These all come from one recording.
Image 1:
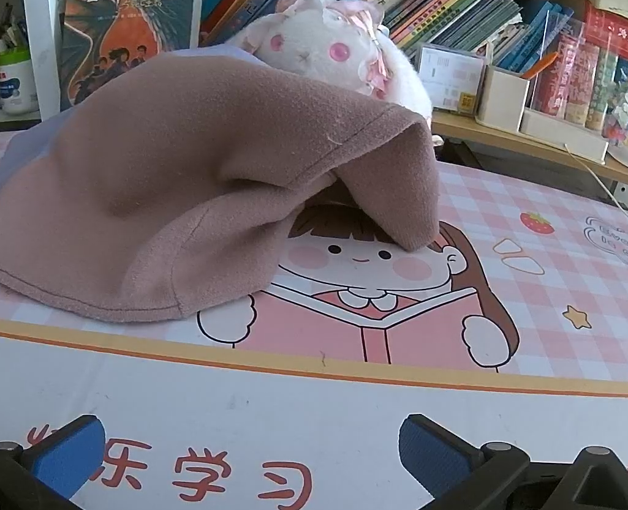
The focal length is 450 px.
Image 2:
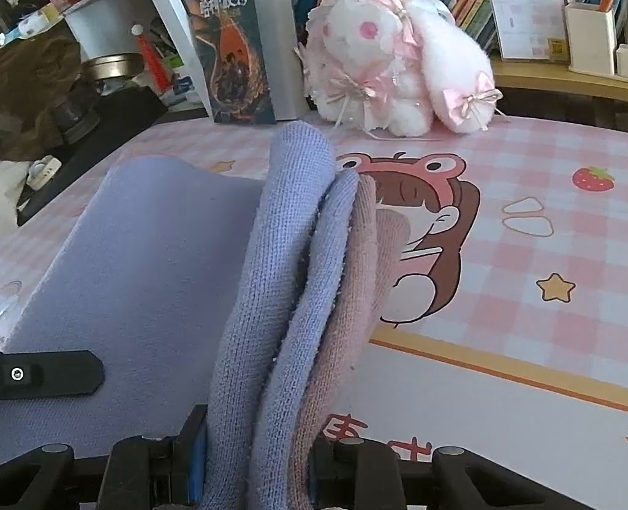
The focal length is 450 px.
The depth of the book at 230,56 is 58 cm.
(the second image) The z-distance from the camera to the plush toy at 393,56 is 40 cm.
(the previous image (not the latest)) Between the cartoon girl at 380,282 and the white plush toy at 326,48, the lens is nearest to the cartoon girl.
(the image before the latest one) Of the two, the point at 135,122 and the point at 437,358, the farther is the point at 135,122.
